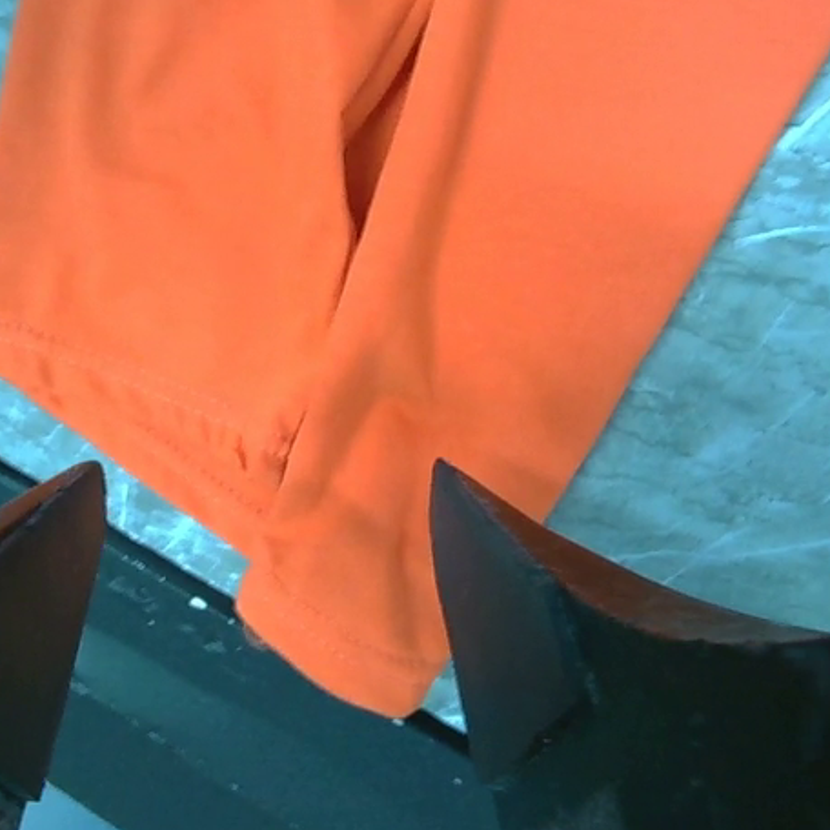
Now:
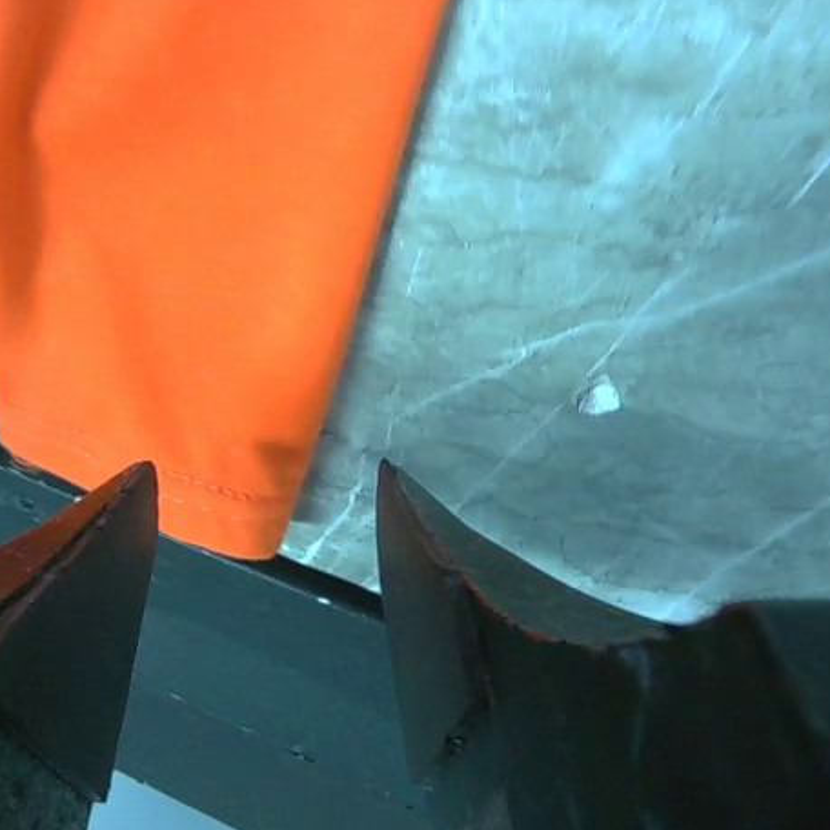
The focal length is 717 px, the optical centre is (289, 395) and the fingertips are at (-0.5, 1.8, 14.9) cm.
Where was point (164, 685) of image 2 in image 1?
[226, 775]
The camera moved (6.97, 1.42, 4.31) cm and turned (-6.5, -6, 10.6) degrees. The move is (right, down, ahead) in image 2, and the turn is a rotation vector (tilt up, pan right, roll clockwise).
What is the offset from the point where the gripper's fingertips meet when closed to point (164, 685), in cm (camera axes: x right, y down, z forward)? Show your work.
In image 1: (226, 775)
Lens distortion: small
With the camera's turn undone = (226, 775) rotated by (6.5, 6, -10.6) degrees = (362, 675)
Disparity in x = 362 − 164 = 198 px
Pixels from centre = 362 − 289 = 73 px
Depth = (focal length × move right − pixels from centre × move ahead) ÷ disparity = (717 × 6.97 − 73 × 4.31) ÷ 198 = (4997.49 − 314.63) ÷ 198 = 4682.86 ÷ 198 = 23.7 cm
Right of the camera = (x − centre x) × depth ÷ focal length = (164 − 289) × 23.7 ÷ 717 = -4.1 cm
Down from the camera = (y − centre y) × depth ÷ focal length = (685 − 395) × 23.7 ÷ 717 = 9.6 cm
Offset = (right, down, depth) − fingertips = (-4.1, 9.6, 23.7) − (-0.5, 1.8, 14.9) = (-3.6, 7.8, 8.8) cm
Between the fingers? no
